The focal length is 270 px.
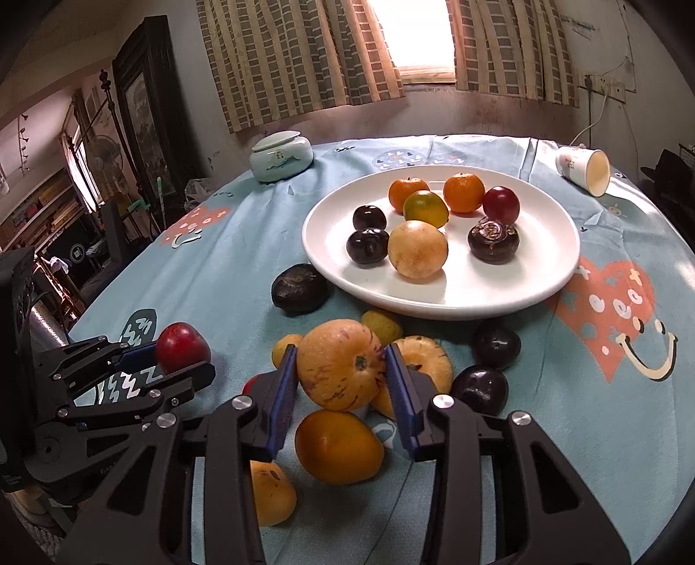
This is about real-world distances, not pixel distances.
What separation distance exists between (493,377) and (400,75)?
1.072 m

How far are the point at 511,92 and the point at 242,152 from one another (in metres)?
1.317

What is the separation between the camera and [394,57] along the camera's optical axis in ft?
2.428

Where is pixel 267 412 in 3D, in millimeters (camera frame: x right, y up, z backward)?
(-24, -40, -75)

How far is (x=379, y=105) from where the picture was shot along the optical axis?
2.976ft

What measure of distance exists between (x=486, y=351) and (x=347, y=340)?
83mm

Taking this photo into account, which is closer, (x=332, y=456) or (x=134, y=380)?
(x=332, y=456)

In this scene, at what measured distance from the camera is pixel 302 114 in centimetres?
93.8

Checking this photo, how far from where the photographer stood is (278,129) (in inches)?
44.27

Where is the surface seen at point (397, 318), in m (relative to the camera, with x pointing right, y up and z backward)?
(0.033, -0.022, -0.163)

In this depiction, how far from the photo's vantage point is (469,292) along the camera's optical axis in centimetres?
17.6

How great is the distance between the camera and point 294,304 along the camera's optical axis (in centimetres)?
19.9

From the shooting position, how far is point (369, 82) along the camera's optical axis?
76.4 cm

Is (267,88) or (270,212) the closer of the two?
(270,212)

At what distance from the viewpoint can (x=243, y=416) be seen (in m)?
0.069

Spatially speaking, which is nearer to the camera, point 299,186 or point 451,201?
point 451,201

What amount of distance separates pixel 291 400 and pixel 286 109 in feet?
4.144

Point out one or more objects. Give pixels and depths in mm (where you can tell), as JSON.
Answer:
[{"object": "paper cup", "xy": [584, 169]}, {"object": "white oval plate", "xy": [534, 277], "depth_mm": 167}, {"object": "yellow streaked melon-like fruit", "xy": [341, 364], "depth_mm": 106}]
